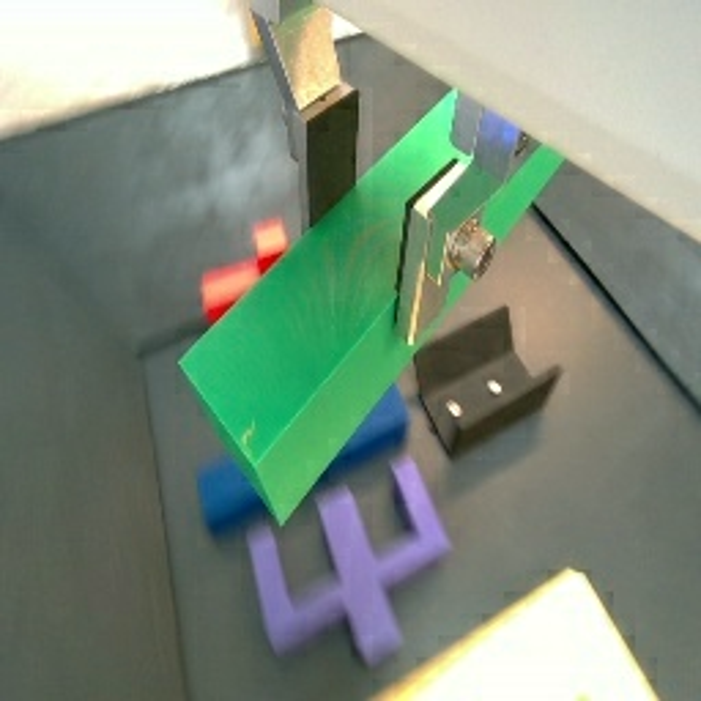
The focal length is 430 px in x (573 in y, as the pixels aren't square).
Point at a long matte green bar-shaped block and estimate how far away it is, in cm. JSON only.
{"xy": [286, 379], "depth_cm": 13.8}
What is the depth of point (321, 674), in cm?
34.2
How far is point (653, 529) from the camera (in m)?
0.392
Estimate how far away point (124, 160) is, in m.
0.476
